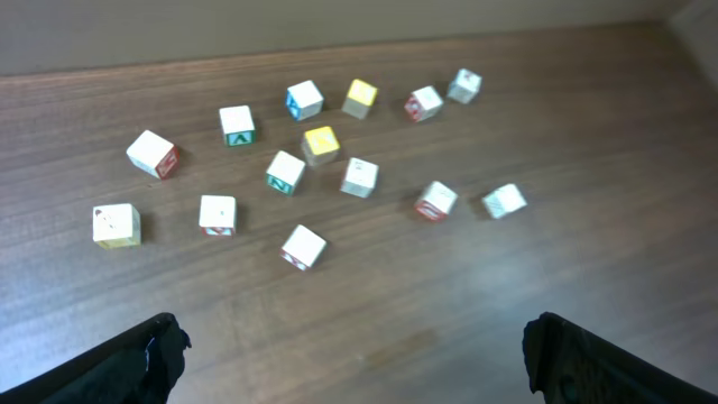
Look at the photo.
On a mirror-reversed display of this view, which side of the yellow cube near (362, 91) would the white cube near (150, 152) show up on, left or right?

right

As the camera sees it, on which side, right or left, is the white cube near (150, 152) free to be touched without a sideways swipe also catching the yellow cube near (362, 91)?

left

